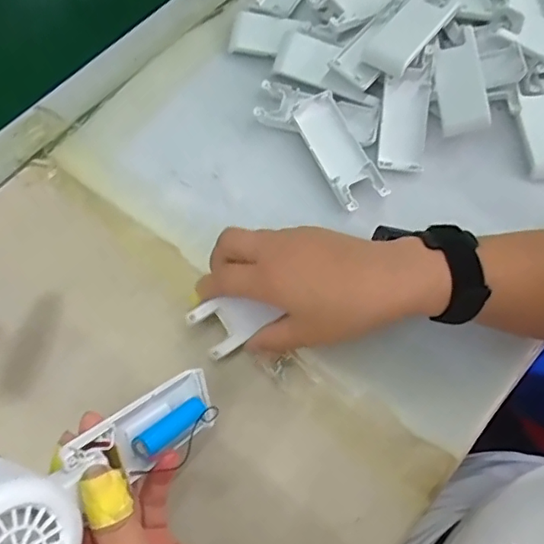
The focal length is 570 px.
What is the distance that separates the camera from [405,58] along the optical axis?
467 mm

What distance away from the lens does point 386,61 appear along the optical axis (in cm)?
47.2

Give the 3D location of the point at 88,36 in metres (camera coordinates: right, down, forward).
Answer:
(-0.185, -0.237, 0.587)

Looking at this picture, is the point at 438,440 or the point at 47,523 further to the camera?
the point at 438,440

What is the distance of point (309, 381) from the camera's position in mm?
407

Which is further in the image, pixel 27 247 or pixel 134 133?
pixel 134 133

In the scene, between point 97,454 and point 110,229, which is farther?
point 110,229

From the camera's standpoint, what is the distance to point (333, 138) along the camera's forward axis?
1.567 ft

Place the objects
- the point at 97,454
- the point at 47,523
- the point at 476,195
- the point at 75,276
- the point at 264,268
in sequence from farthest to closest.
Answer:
the point at 476,195
the point at 75,276
the point at 264,268
the point at 97,454
the point at 47,523

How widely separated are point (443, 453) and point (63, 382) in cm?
27.4

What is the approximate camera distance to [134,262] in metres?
0.433

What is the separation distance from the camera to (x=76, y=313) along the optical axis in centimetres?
41.8

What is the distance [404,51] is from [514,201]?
0.507 ft

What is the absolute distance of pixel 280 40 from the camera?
50.1 centimetres

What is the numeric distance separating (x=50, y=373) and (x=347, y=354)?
0.709ft

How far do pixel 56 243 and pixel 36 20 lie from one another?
0.963ft

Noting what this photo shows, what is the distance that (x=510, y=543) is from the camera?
25.8cm

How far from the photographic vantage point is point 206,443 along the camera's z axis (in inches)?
15.16

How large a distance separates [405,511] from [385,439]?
0.161ft

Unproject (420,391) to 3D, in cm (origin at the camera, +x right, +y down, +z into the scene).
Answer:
(10.9, 8.7, 40.8)

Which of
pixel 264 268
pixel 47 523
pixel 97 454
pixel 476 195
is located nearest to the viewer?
pixel 47 523

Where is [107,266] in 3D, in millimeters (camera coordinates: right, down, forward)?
(-124, -4, 428)

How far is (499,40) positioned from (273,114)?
0.200 m
